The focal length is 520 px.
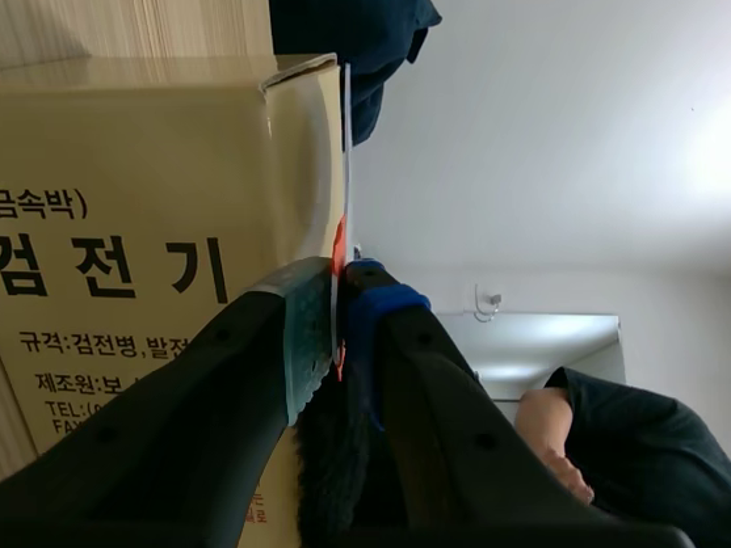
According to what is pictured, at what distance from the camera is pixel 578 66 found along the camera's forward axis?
1.193 metres

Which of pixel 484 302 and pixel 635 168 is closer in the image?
pixel 635 168

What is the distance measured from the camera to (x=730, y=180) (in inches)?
61.25

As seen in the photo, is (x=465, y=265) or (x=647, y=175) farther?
(x=465, y=265)

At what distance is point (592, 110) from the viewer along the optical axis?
1.341 metres

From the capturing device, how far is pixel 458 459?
63mm

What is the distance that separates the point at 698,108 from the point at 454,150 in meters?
0.670

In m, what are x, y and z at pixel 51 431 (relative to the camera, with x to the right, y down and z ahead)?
(-0.109, 0.055, 0.183)

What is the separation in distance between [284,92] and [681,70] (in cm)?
135.2

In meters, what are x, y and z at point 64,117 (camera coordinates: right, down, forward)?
(-0.076, -0.040, 0.131)

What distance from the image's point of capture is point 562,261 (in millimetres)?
2342

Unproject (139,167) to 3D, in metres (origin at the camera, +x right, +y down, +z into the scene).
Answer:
(-0.058, -0.028, 0.133)

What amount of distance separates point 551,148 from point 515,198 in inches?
13.07

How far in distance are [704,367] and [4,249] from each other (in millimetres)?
2703

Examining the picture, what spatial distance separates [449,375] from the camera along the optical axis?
0.261ft

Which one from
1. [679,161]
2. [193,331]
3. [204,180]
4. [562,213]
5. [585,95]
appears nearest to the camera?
[204,180]

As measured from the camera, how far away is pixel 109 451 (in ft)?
0.204

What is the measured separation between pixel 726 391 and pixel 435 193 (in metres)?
1.621

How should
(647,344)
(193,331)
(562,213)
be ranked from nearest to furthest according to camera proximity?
(193,331) < (562,213) < (647,344)

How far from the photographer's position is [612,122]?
1372mm

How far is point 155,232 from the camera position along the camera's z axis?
0.141 m

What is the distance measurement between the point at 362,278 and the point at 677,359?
2.632 metres

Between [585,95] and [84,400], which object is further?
[585,95]
